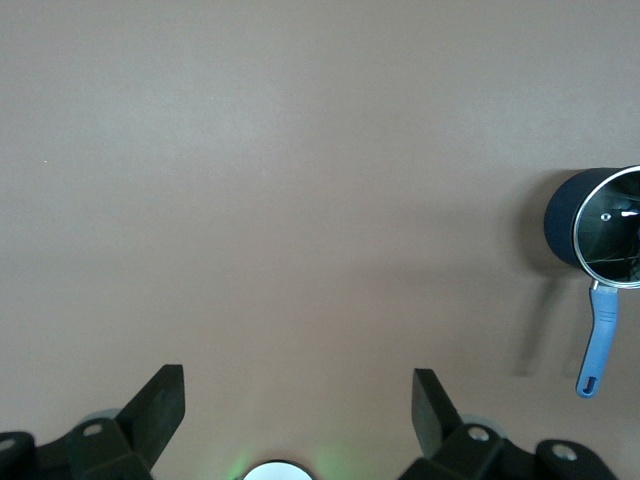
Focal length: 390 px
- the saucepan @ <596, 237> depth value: 59.4 cm
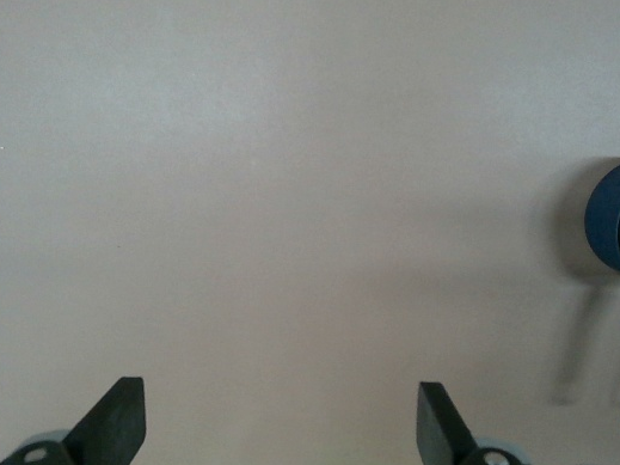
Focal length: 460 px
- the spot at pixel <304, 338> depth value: 65.9 cm
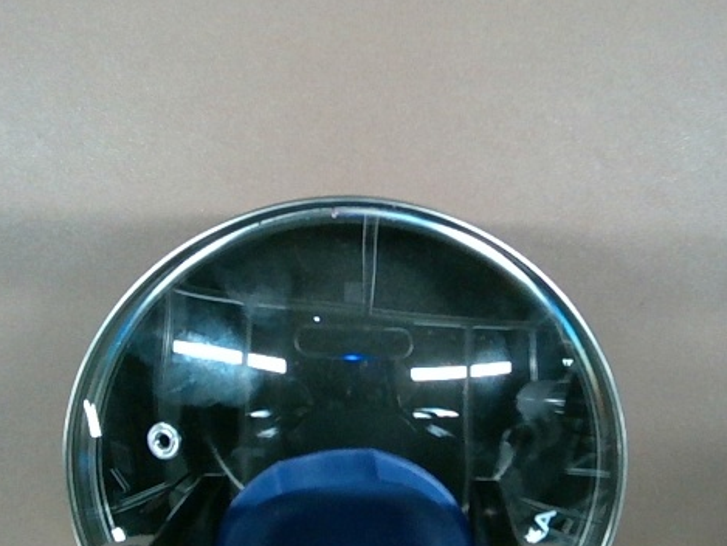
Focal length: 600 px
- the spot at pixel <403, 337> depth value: 19.5 cm
